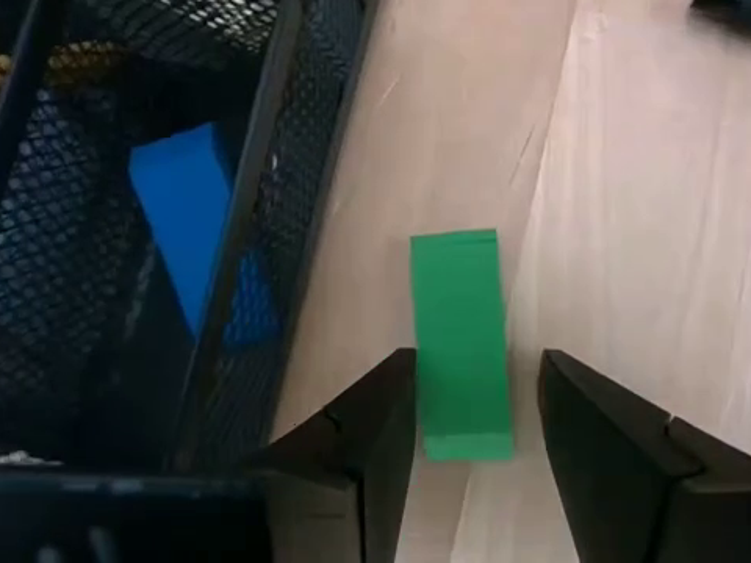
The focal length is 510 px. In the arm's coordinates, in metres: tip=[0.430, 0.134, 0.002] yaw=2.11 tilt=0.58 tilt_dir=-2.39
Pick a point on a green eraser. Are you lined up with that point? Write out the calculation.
Green eraser: at (459, 344)
Spot straight below the gripper: (472, 375)
Offset right in the image ≈ -0.003 m
Offset up in the image ≈ 0.007 m
Image right, in the arm's axes = (cos(yaw), sin(yaw)) = (cos(2.11), sin(2.11)) = (-0.513, 0.858)
Image up, in the arm's axes = (-sin(yaw), cos(yaw)) = (-0.858, -0.513)
Move = offset right · image right + offset up · image up = -0.003 · (-0.513, 0.858) + 0.007 · (-0.858, -0.513) = (-0.004, -0.006) m
New position = tip + move = (0.430, 0.134) + (-0.004, -0.006) = (0.426, 0.128) m
Length of the move = √((-0.004)² + (-0.006)²) = 0.007 m
Lined up (within 0.02 m)? 0.007 < 0.02, so yes
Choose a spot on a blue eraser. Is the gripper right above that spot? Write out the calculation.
Blue eraser: at (202, 219)
Spot straight below the gripper: (472, 375)
Offset right in the image ≈ -0.061 m
Offset up in the image ≈ 0.035 m
Image right, in the arm's axes = (cos(yaw), sin(yaw)) = (cos(2.11), sin(2.11)) = (-0.513, 0.858)
Image up, in the arm's axes = (-sin(yaw), cos(yaw)) = (-0.858, -0.513)
Move = offset right · image right + offset up · image up = -0.061 · (-0.513, 0.858) + 0.035 · (-0.858, -0.513) = (0.001, -0.070) m
New position = tip + move = (0.430, 0.134) + (0.001, -0.070) = (0.431, 0.064) m
Length of the move = √(0.001² + (-0.070)²) = 0.070 m
Lined up (within 0.02 m)? 0.070 ≥ 0.02, so no
